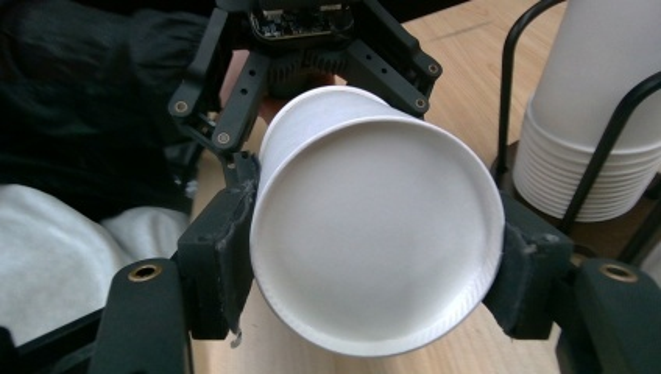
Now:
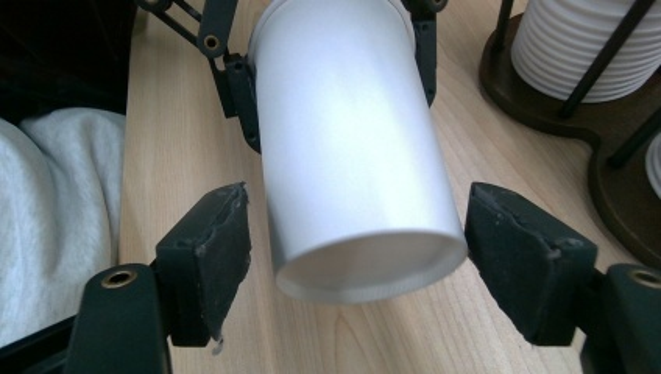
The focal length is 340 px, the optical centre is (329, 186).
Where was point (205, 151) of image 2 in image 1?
hidden
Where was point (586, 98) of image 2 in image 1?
[578, 218]
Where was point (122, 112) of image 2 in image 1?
[180, 210]
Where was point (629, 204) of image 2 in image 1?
hidden
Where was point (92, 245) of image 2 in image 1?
hidden
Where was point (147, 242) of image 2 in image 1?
hidden
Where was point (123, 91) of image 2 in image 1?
[183, 191]
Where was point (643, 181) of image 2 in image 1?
hidden
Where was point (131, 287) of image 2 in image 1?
on the gripper
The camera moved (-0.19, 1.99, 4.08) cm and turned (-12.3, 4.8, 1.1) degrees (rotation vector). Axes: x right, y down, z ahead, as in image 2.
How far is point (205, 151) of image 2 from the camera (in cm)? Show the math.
In image 1: hidden, so can't triangulate
Estimated depth ≈ 24.7 cm
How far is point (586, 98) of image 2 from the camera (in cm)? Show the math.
In image 1: (578, 218)
Lens distortion: small
Corrected for the turn = (578, 218) rotated by (12.3, -4.8, -1.1) degrees = (537, 141)
Disparity in x = 537 - 586 = -49 px
Pixels from centre = 537 - 329 = 208 px
Depth = (focal length * move right - pixels from centre * move ahead) / disparity = (340 * (-0.19) - 208 * 4.08) / (-49) = (-64.6 - 848.64) / (-49) = -913.24 / (-49) = 18.6 cm
